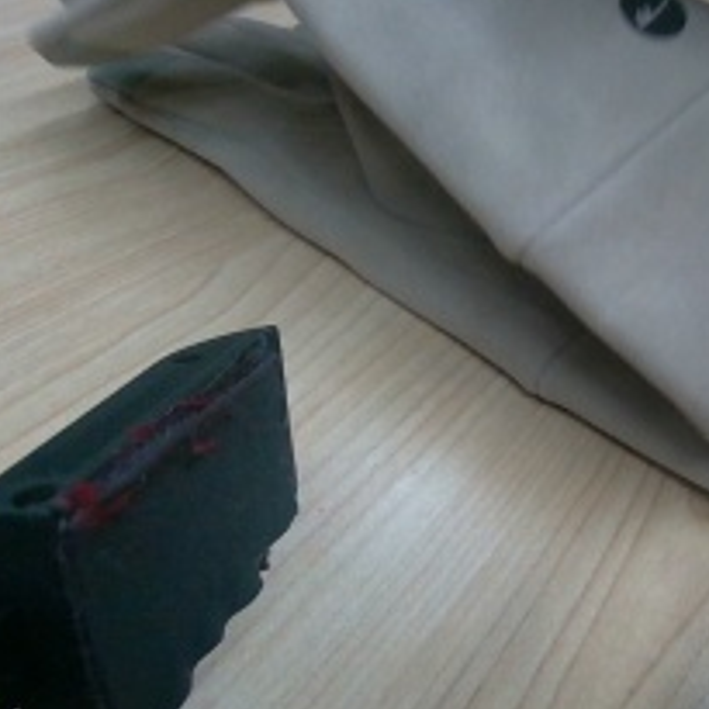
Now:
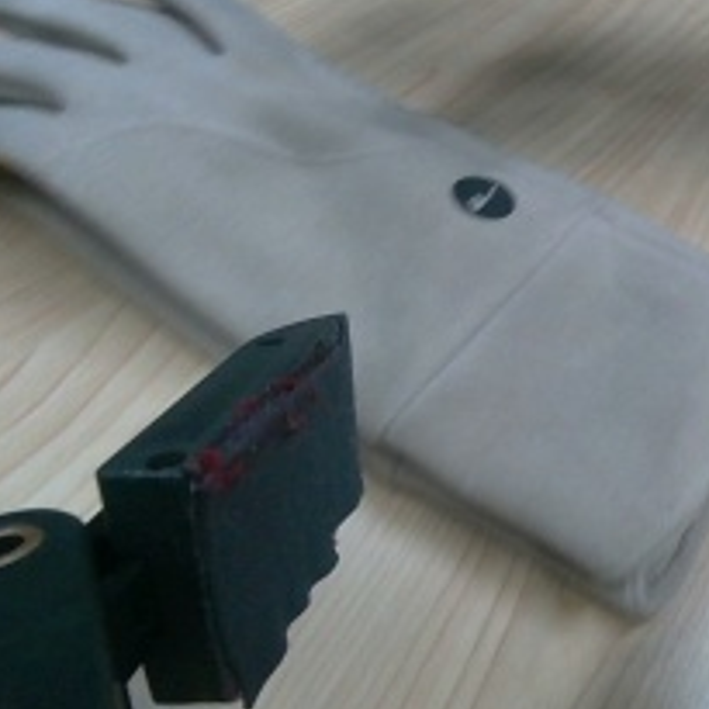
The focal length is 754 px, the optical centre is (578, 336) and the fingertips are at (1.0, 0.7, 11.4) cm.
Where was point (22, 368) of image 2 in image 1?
[213, 279]
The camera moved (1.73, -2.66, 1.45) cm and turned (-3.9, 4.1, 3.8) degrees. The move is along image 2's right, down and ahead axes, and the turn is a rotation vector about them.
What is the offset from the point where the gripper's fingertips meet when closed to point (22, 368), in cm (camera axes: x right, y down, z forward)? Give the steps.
In image 1: (213, 279)
Lens distortion: small
With the camera's turn undone = (213, 279) rotated by (3.9, -4.1, -3.8) degrees = (136, 251)
Parallax in y = 251 − 368 = -117 px
Pixels from centre = 251 − 336 = -85 px
Depth = (focal length × move down − pixels from centre × move ahead) / parallax = (754 × (-2.66) − (-85) × 1.45) / (-117) = (-2005.64 − (-123.25)) / (-117) = -1882.39 / (-117) = 16.1 cm
Right of the camera ≈ -12.0 cm
Down from the camera ≈ 0.7 cm
From the fingertips = (right, down, depth) − fingertips = (-12.0, 0.7, 16.1) − (1.0, 0.7, 11.4) = (-13.0, 0.0, 4.7) cm
If I closed now, would that point be between the fingertips? no
